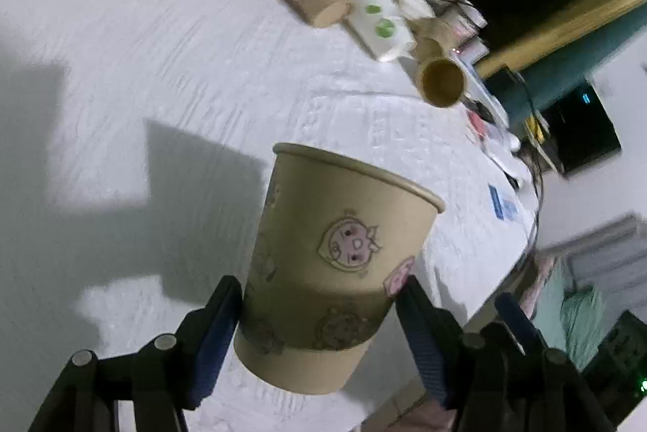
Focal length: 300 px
The width of the brown paper cup @ (343, 230) is five centimetres.
Judging by eye, the brown paper cup @ (343, 230) is nine centimetres from the camera.
